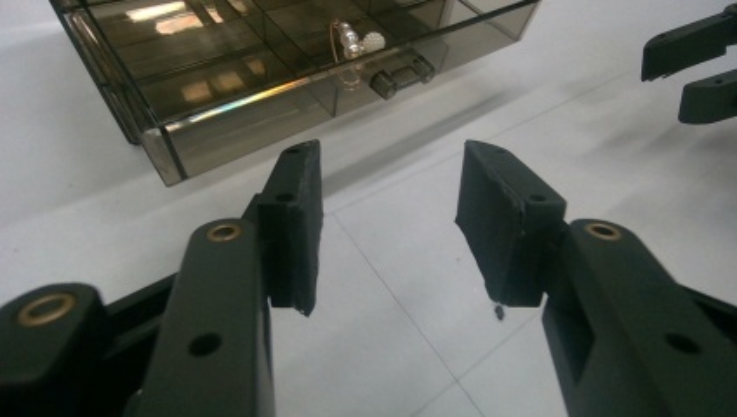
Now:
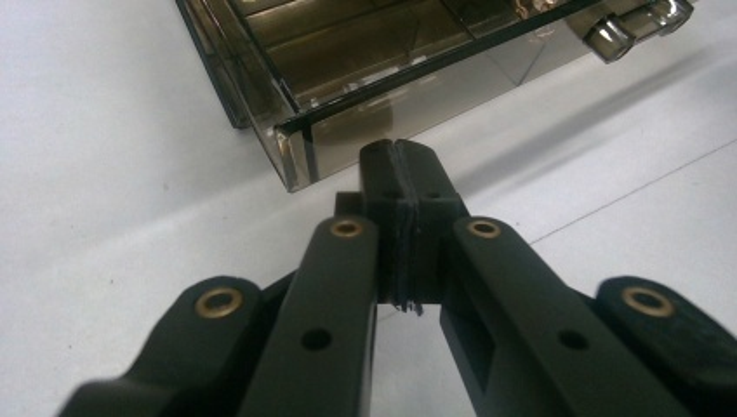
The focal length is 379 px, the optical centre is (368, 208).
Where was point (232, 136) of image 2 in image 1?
[128, 150]
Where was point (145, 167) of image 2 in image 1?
[55, 174]
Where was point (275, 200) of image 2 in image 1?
[159, 188]
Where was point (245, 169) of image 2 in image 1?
[137, 170]
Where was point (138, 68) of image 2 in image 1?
[57, 112]
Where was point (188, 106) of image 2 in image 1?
[95, 134]
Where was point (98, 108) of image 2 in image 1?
[19, 138]
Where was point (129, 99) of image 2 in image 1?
[47, 132]
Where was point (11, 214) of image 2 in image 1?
out of view
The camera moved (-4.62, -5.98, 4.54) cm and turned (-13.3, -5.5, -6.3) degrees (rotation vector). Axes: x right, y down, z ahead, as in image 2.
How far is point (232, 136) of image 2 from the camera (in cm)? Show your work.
In image 1: (128, 150)
Lens distortion: small
Corrected for the turn = (128, 150) rotated by (13.3, 5.5, 6.3) degrees = (174, 36)
Disparity in y = 36 − 136 = -100 px
Pixels from centre = 36 − 208 = -172 px
Depth = (focal length × move down − pixels from centre × move ahead) ÷ disparity = (379 × (-5.98) − (-172) × 4.54) ÷ (-100) = (-2266.42 − (-780.88)) ÷ (-100) = -1485.54 ÷ (-100) = 14.9 cm
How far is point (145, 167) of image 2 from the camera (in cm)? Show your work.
In image 1: (55, 174)
Lens distortion: small
Corrected for the turn = (55, 174) rotated by (13.3, 5.5, 6.3) degrees = (106, 55)
Disparity in y = 55 − 167 = -112 px
Pixels from centre = 55 − 208 = -153 px
Depth = (focal length × move down − pixels from centre × move ahead) ÷ disparity = (379 × (-5.98) − (-153) × 4.54) ÷ (-112) = (-2266.42 − (-694.62)) ÷ (-112) = -1571.8 ÷ (-112) = 14.0 cm
